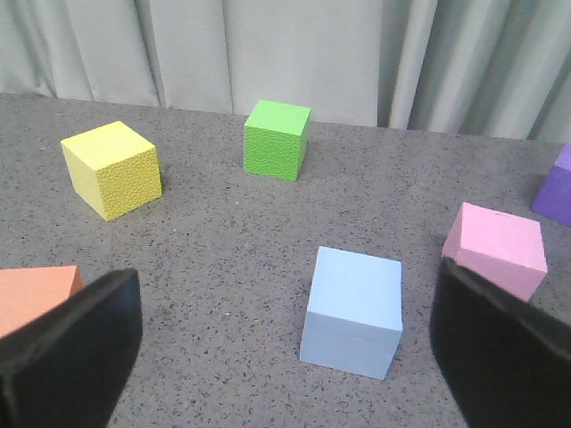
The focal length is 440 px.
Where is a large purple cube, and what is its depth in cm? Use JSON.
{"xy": [551, 202], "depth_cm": 45.5}
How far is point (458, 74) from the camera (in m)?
0.561
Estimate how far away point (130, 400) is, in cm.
28.7
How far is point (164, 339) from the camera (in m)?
0.323
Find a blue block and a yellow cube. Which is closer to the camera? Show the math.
Blue block: pixel (353, 316), depth ≈ 27.9 cm
Yellow cube: pixel (111, 162), depth ≈ 38.4 cm
Comparison: 27.9 < 38.4
Closer to the camera: blue block
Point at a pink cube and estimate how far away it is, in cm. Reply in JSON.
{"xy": [496, 244], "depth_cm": 34.0}
